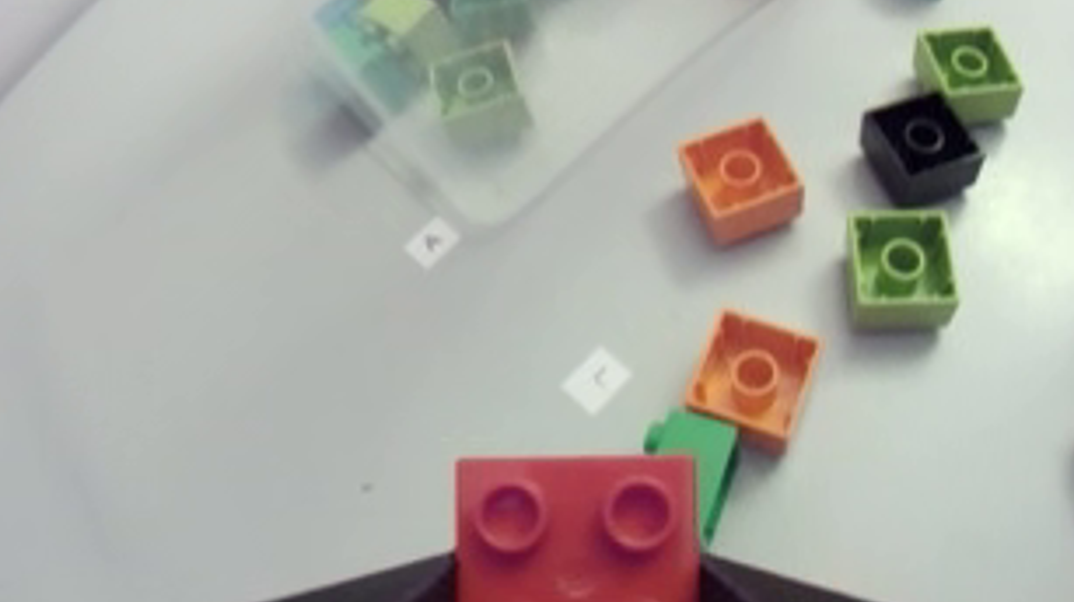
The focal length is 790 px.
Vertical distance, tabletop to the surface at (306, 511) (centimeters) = 0
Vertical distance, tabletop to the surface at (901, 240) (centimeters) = 2
